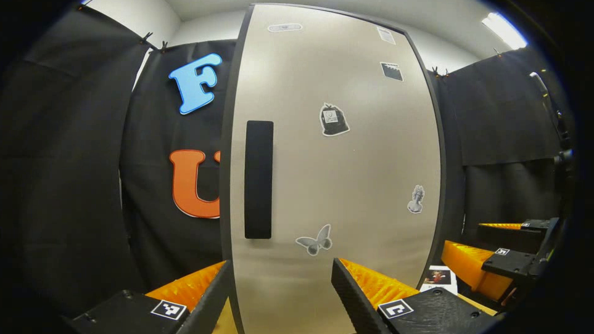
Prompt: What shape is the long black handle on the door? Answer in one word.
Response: Rectangular

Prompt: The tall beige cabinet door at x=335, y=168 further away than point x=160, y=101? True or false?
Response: false

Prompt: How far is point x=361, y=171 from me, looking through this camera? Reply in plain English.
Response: The distance between the lens and point x=361, y=171 is 26 centimetres.

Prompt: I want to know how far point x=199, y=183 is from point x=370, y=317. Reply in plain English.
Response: Taking depth into account, point x=199, y=183 and point x=370, y=317 are 71 centimetres apart.

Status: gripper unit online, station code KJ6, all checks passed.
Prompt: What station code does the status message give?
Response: The station code is KJ6.

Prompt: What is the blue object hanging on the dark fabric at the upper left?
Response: It is a large letter F.

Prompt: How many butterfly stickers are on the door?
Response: There is one butterfly sticker on the door.

